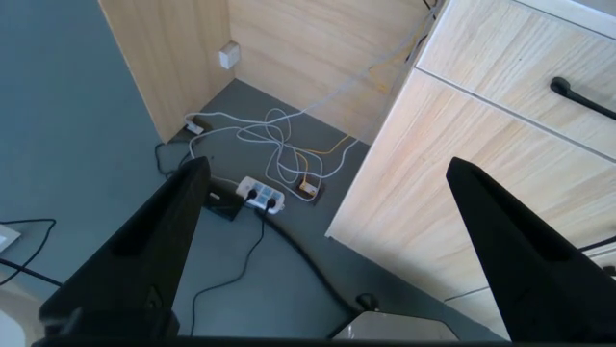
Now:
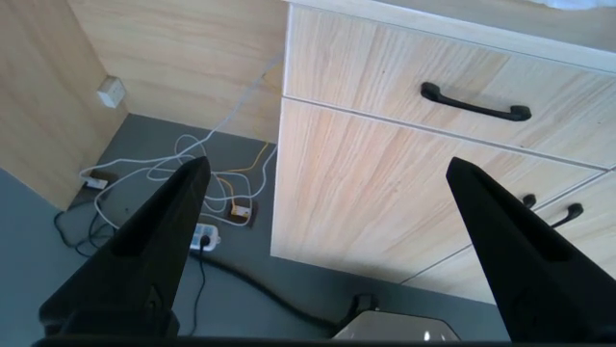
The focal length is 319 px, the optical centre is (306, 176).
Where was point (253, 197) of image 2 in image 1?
[324, 178]
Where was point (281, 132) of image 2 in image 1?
[397, 102]
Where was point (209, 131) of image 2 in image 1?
[298, 111]
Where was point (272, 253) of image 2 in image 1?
[329, 233]
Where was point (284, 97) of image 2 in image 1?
[416, 69]
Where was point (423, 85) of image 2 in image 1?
[555, 79]
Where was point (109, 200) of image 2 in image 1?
[200, 145]
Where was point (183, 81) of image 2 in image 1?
[293, 59]
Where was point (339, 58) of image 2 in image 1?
[483, 38]
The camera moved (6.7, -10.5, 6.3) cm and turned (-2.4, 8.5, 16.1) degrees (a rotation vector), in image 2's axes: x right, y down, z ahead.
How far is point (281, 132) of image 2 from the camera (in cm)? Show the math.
In image 1: (397, 102)
Lens distortion: small
Without the rotation = (397, 102) rotated by (2.4, -8.5, -16.1) degrees = (324, 74)
Disparity in y = 74 − 132 = -58 px
Pixels from centre = 74 − 176 = -102 px
Depth = (focal length × move down − pixels from centre × move ahead) / disparity = (319 × (-10.5) − (-102) × 6.3) / (-58) = (-3349.5 − (-642.6)) / (-58) = -2706.9 / (-58) = 46.7 cm
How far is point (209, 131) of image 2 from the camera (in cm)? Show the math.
In image 1: (298, 111)
Lens distortion: small
Without the rotation = (298, 111) rotated by (2.4, -8.5, -16.1) degrees = (230, 107)
Disparity in y = 107 − 131 = -24 px
Pixels from centre = 107 − 176 = -69 px
Depth = (focal length × move down − pixels from centre × move ahead) / disparity = (319 × (-10.5) − (-69) × 6.3) / (-24) = (-3349.5 − (-434.7)) / (-24) = -2914.8 / (-24) = 121.5 cm
